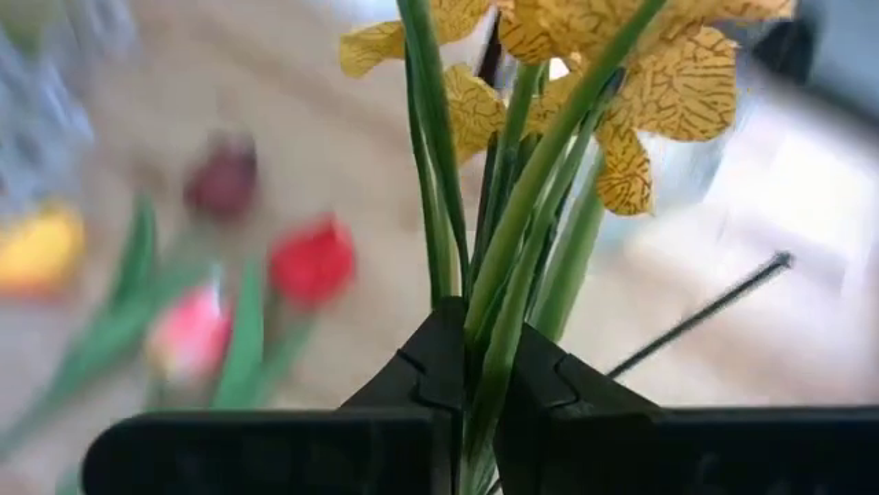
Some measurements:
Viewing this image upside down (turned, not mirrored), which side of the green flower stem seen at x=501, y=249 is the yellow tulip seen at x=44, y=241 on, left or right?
right
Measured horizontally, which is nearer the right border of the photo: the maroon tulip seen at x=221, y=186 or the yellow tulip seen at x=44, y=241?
the maroon tulip
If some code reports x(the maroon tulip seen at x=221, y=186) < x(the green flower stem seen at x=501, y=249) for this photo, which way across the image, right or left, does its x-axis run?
right
